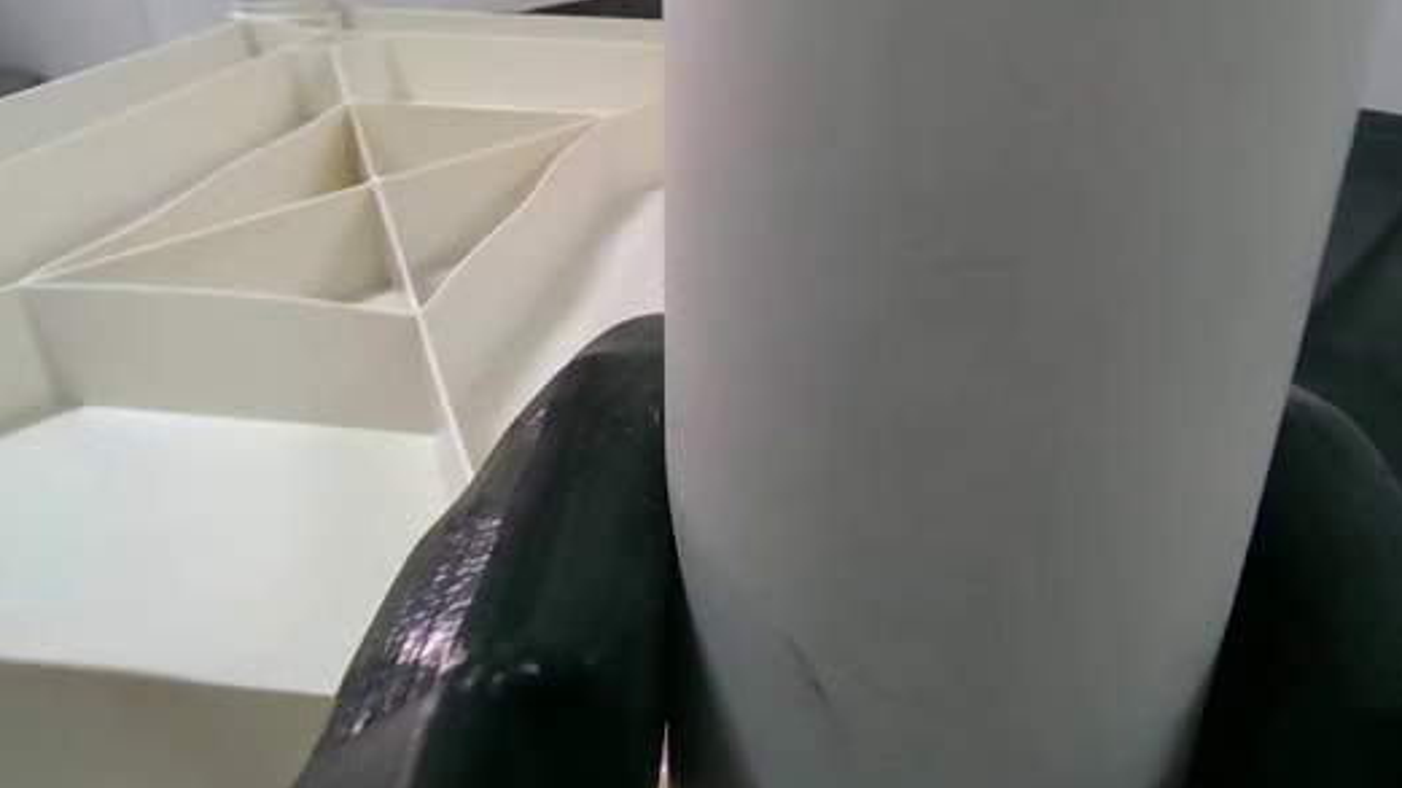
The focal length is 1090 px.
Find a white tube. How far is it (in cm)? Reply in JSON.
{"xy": [1005, 143], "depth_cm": 5.1}
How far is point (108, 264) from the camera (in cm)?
27.3
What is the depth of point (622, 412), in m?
0.069
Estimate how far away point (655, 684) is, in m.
0.062
